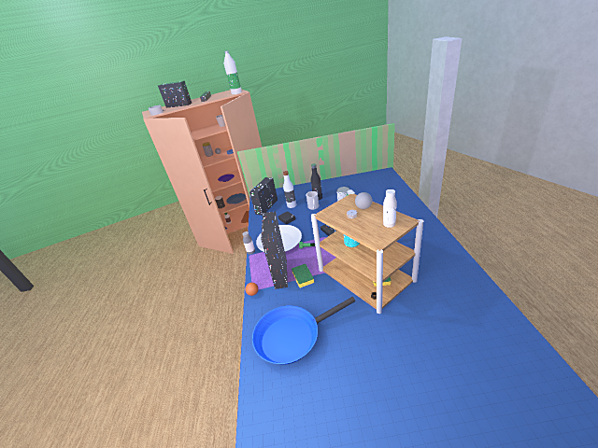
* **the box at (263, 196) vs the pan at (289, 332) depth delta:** 68.6 cm
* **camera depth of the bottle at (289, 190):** 179.9 cm
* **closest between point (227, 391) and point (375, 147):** Point (227, 391)
